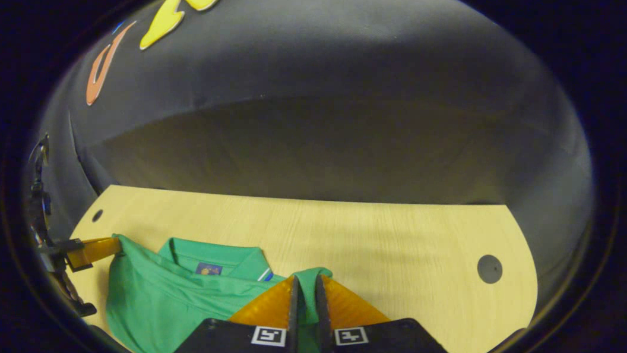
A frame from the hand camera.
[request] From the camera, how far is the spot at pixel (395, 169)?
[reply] Approx. 0.220 m.
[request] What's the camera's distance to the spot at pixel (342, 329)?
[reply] Approx. 0.054 m.
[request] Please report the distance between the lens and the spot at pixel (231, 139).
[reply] Approx. 0.210 m.
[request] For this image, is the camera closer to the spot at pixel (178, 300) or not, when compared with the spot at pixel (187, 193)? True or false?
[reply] True.
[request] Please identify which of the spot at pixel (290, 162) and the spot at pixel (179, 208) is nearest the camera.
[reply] The spot at pixel (290, 162).
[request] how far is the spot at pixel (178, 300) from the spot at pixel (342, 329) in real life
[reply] Approx. 0.195 m.
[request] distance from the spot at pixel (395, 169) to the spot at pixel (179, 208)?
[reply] Approx. 0.362 m.
